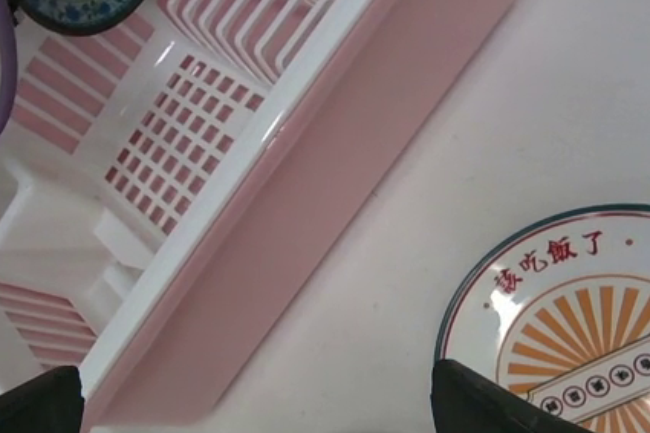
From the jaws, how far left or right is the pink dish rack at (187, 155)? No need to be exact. left by 67 millimeters
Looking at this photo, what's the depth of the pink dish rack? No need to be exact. 501 millimeters
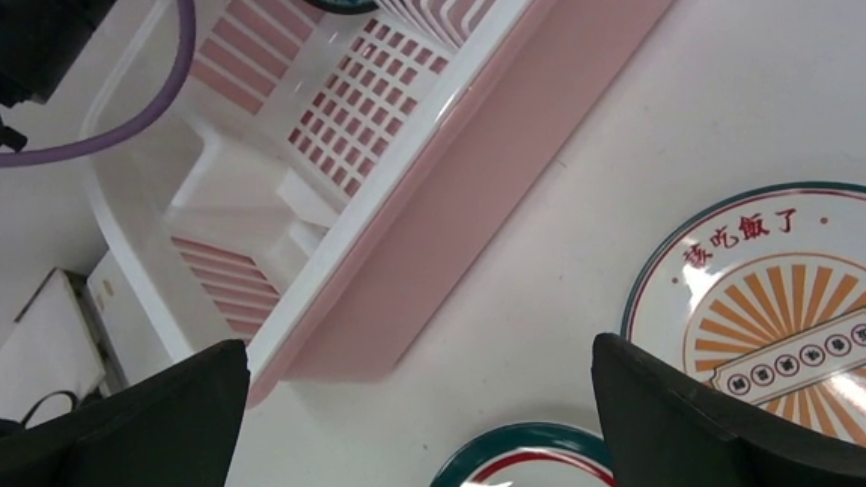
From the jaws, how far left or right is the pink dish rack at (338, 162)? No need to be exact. left by 78 millimeters
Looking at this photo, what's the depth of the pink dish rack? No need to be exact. 496 millimeters
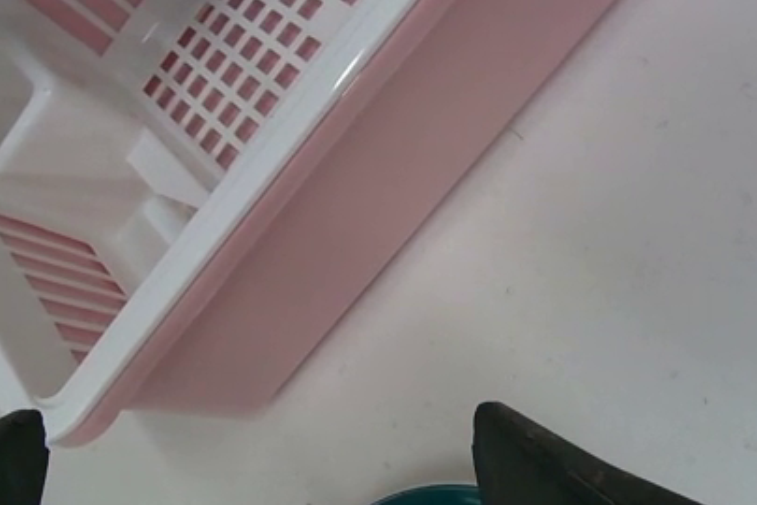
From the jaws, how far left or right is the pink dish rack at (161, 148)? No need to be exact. left by 67 millimeters
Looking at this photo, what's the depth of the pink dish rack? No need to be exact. 445 millimeters
